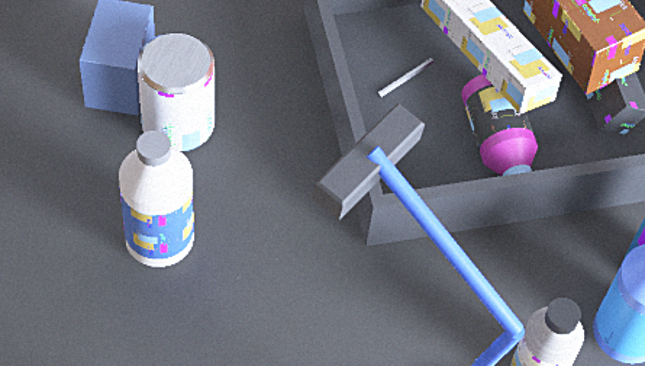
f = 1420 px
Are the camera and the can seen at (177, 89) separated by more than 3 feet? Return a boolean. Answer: True
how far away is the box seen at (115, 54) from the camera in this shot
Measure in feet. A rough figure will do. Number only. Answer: 5
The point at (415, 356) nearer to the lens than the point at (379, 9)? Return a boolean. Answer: True
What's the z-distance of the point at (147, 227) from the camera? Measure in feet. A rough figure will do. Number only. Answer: 4
